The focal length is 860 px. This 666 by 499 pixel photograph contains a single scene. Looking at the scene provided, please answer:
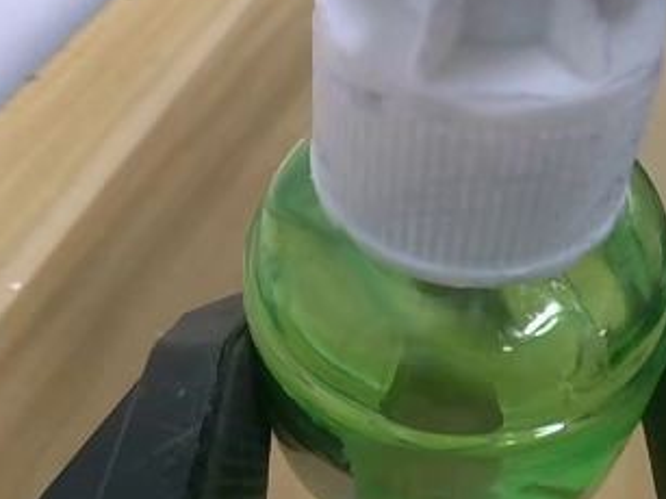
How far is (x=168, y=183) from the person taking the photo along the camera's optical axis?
0.286 meters

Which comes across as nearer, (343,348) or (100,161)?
(343,348)

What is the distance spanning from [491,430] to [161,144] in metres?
0.245

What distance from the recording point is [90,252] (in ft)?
0.867

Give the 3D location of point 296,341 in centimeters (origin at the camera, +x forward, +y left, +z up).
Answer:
(7.5, 0.3, -0.8)

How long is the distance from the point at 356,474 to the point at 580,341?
23 mm

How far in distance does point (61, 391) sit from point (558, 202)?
0.647ft

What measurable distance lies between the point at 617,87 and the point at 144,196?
0.785 ft

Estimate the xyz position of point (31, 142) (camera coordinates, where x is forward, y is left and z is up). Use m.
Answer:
(0.296, 0.102, 0.036)

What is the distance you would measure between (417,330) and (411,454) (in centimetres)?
1.1

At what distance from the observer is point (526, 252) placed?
63 millimetres

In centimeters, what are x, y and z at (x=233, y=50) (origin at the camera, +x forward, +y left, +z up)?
(33.8, 3.9, 7.8)

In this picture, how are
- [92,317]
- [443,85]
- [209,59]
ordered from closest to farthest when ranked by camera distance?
[443,85] < [92,317] < [209,59]

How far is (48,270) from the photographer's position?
25.9cm

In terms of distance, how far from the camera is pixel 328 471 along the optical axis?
0.080m

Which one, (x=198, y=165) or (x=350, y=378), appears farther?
(x=198, y=165)

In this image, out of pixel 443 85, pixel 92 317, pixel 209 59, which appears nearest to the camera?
pixel 443 85

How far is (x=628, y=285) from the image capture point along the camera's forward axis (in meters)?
0.072

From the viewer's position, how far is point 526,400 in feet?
0.231

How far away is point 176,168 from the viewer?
29.1cm

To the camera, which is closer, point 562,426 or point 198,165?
point 562,426

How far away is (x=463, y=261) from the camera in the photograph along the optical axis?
0.063 meters
